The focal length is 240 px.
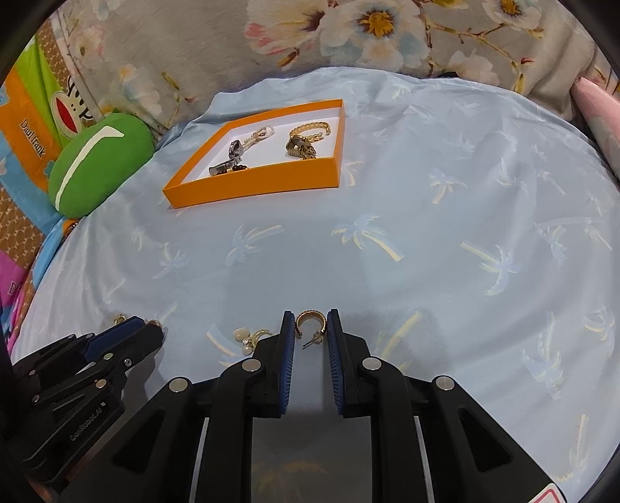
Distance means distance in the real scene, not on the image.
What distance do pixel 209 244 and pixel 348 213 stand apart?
12.1cm

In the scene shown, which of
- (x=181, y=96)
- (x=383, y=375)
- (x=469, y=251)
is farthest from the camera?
(x=181, y=96)

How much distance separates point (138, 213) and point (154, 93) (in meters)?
0.396

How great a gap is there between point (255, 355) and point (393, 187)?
176mm

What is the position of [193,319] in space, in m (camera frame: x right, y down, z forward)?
(-0.083, 0.041, 0.150)

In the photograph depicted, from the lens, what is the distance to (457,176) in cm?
18.9

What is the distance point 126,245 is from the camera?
23.9cm

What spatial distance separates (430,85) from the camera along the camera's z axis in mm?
303

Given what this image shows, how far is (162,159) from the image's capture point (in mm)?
385

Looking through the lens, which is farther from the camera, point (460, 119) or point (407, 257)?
point (460, 119)

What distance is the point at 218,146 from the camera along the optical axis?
0.338 metres

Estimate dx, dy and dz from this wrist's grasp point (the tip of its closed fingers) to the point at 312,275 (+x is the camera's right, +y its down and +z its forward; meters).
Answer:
(-0.001, -0.027, 0.026)

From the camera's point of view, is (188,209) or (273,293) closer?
(273,293)

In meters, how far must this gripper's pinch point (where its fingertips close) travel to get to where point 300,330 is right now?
0.008

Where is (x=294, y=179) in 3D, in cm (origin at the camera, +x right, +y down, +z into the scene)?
(-1.5, -7.4, 21.0)

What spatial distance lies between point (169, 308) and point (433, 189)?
24.0cm

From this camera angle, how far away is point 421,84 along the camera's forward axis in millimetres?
307

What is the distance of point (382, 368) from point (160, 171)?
45.3 cm

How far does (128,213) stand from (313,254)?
332mm

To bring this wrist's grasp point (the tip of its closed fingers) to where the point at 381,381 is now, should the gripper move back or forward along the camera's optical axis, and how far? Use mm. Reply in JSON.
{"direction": "back", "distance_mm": 62}

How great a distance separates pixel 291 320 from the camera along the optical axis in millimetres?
112

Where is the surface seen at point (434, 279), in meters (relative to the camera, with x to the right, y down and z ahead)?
(0.074, 0.011, 0.133)

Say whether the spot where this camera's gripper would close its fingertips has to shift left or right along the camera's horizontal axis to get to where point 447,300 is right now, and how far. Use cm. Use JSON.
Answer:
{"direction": "right", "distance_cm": 7.7}

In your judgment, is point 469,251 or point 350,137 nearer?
point 469,251

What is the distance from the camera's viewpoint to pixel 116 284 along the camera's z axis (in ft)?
0.645

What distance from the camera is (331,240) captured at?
17.1 centimetres

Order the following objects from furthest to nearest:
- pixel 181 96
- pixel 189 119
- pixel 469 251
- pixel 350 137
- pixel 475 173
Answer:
pixel 189 119 > pixel 181 96 > pixel 350 137 > pixel 475 173 > pixel 469 251
